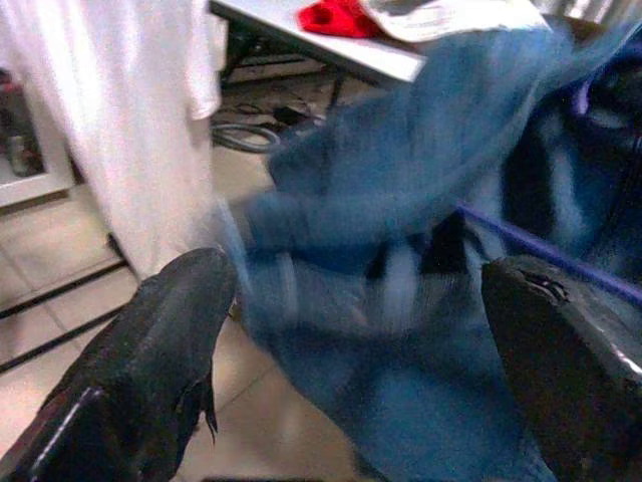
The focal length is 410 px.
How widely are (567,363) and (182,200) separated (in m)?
0.962

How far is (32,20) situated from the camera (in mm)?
665

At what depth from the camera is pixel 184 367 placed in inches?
2.87

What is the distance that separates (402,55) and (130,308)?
0.629 m

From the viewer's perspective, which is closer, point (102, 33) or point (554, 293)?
point (554, 293)

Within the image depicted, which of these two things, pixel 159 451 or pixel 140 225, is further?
pixel 140 225

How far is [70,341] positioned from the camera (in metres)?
0.886

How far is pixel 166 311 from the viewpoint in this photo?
0.229 feet

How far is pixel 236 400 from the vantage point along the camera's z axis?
87.1 centimetres

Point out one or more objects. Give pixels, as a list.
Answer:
- denim [421, 201]

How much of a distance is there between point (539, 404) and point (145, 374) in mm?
70

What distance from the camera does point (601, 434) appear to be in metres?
0.061

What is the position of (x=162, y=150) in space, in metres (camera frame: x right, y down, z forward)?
(-0.342, -0.190, 0.854)

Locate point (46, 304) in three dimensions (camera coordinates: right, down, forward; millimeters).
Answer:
(-644, 148, 938)

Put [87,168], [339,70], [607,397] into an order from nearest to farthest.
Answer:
[607,397], [339,70], [87,168]

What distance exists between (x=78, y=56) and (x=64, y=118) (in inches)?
4.80

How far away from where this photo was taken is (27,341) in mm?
870

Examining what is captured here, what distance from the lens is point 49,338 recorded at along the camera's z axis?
34.73 inches
